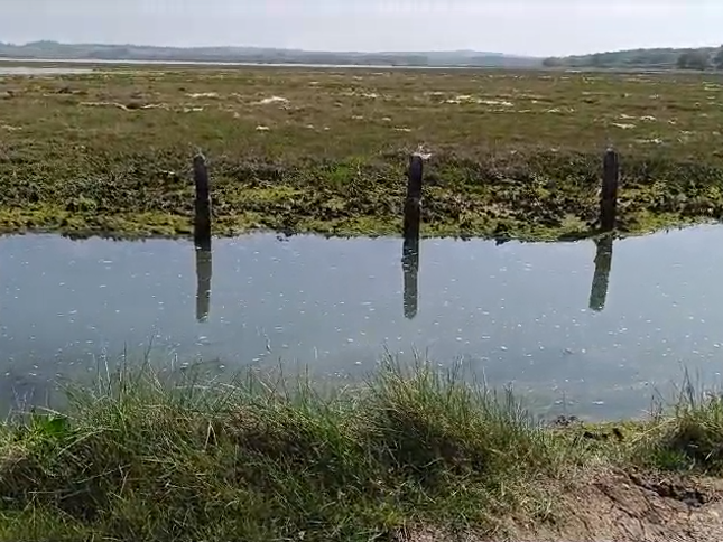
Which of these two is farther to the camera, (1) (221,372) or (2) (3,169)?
(2) (3,169)

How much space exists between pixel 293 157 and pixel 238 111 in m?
15.9

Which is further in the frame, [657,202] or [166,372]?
[657,202]

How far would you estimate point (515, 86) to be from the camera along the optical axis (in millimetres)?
70656

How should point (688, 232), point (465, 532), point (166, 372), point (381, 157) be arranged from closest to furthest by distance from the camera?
point (465, 532), point (166, 372), point (688, 232), point (381, 157)

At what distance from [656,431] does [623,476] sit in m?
0.92

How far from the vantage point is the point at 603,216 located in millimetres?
17789

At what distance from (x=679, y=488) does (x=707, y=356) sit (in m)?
5.66

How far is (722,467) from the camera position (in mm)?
5980

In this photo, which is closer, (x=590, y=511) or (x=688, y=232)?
(x=590, y=511)

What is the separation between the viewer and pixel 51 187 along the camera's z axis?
19478 mm

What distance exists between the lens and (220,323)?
38.7ft

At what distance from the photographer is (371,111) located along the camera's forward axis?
4095 cm

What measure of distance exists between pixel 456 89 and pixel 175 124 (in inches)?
1447

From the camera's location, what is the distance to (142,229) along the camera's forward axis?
55.7 feet

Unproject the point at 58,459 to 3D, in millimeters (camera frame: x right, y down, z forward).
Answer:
(-1985, 1239, 5212)

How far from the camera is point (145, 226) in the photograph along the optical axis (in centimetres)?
1712

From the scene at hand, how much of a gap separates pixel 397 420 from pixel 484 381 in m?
3.62

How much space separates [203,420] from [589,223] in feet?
47.6

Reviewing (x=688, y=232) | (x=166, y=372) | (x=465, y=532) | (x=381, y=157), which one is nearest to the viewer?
(x=465, y=532)

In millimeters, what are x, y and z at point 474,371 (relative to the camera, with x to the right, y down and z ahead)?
(1418, 1258, 10047)

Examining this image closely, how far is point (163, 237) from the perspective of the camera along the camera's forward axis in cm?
1664

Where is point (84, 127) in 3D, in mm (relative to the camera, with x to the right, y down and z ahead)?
(-10464, -5443, 30044)
